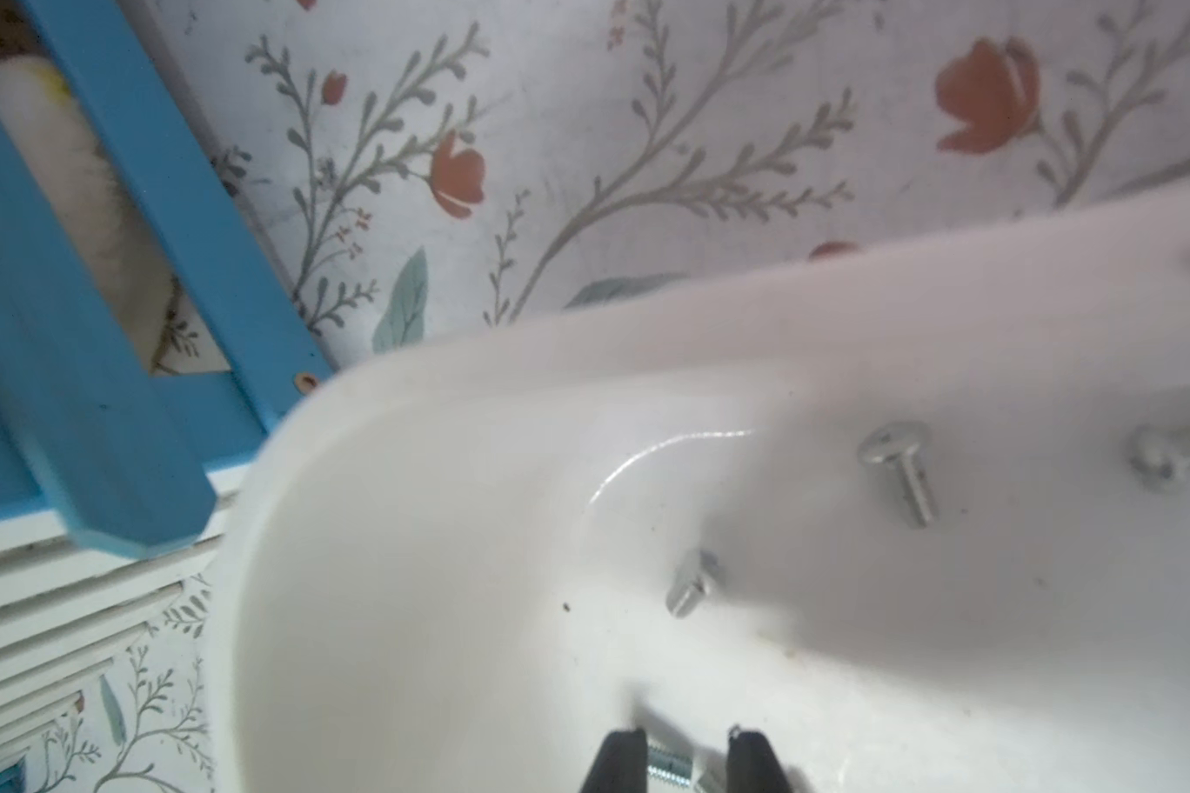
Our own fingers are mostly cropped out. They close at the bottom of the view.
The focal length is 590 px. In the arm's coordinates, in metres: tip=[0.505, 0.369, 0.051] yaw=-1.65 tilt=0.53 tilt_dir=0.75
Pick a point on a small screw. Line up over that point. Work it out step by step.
Small screw: at (669, 771)
Going straight down, the gripper lands at: (735, 691)
Offset right in the image ≈ -0.014 m
Offset up in the image ≈ -0.019 m
Image right, in the arm's axes = (cos(yaw), sin(yaw)) = (cos(-1.65), sin(-1.65)) = (-0.079, -0.997)
Image up, in the arm's axes = (-sin(yaw), cos(yaw)) = (0.997, -0.079)
Move = offset right · image right + offset up · image up = -0.014 · (-0.079, -0.997) + (-0.019) · (0.997, -0.079) = (-0.018, 0.015) m
Goal = tip + move = (0.505, 0.369) + (-0.018, 0.015) = (0.487, 0.384) m
Distance to move = √((-0.018)² + 0.015²) = 0.023 m
Lined up already (within 0.02 m)? 0.023 ≥ 0.02, so no
